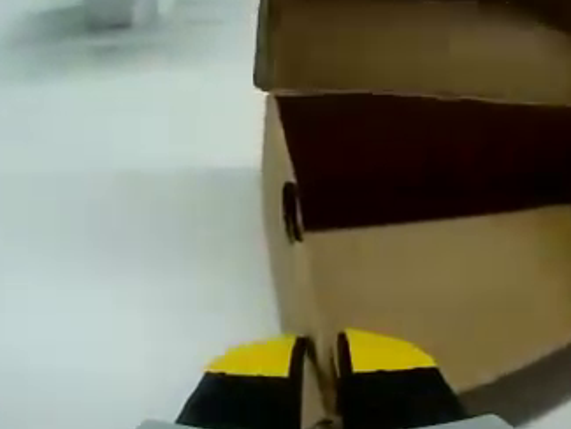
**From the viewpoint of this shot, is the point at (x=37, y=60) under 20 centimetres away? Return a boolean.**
false

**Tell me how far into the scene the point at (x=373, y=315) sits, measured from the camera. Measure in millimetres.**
About 203 millimetres from the camera.

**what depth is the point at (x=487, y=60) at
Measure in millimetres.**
Depth: 197 millimetres.

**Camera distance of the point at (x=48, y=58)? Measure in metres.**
0.366 metres from the camera.

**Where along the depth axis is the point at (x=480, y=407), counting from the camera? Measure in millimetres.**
Depth: 170 millimetres.

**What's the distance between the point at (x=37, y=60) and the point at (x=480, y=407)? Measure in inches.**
It comes to 21.8 inches.

